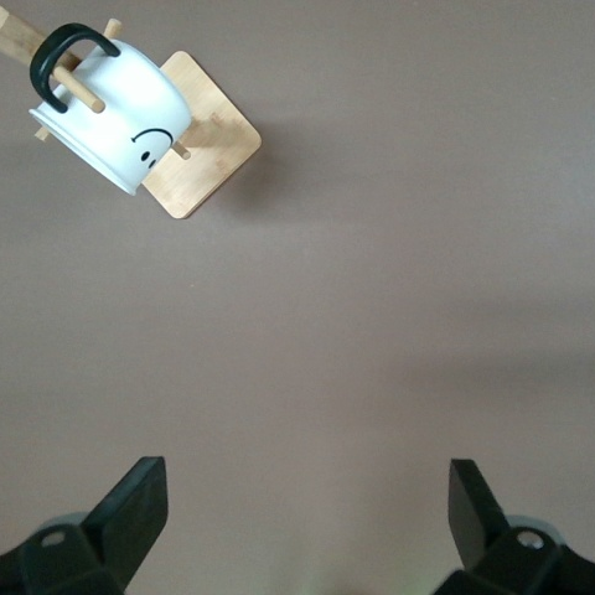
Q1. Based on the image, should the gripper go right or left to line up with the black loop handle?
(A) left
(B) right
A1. (A) left

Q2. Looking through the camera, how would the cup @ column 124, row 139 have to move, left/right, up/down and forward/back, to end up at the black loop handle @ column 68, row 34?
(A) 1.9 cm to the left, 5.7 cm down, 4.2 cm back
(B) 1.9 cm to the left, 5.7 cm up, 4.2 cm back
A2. (B) 1.9 cm to the left, 5.7 cm up, 4.2 cm back

